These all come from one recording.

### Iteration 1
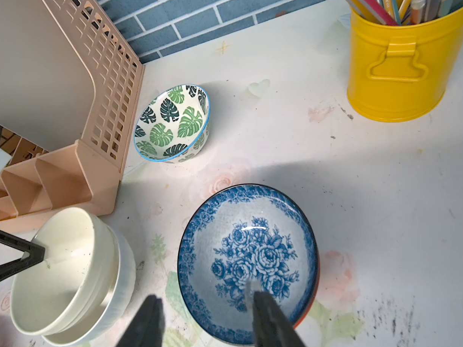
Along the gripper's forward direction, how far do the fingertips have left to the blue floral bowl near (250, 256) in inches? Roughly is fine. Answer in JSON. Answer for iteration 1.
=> {"value_in": 5}

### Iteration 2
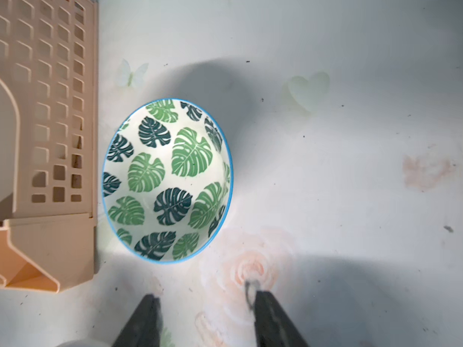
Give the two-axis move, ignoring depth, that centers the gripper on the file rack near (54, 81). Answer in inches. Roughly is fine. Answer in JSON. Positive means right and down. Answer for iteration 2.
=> {"right_in": -6, "down_in": -1}
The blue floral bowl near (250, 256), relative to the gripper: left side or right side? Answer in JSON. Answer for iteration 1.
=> {"value": "right"}
